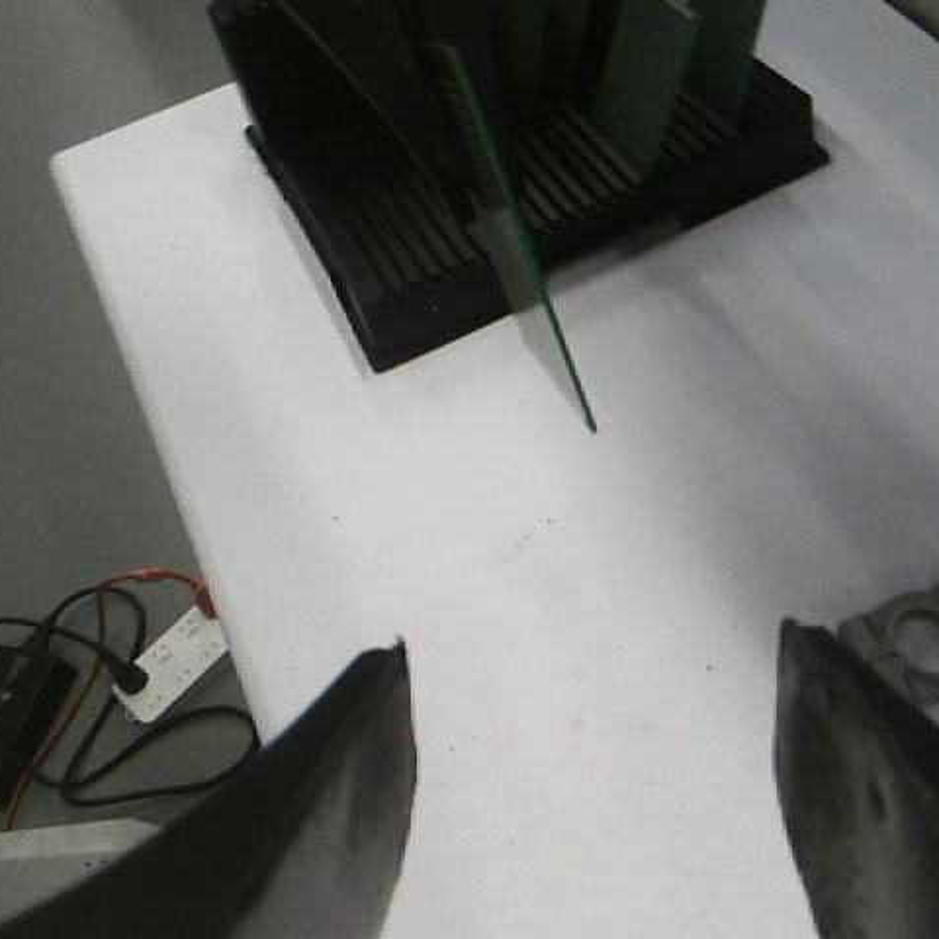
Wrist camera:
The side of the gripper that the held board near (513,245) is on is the left.
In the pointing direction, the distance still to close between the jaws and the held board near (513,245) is 4.0 inches.
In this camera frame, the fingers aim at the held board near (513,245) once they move up.
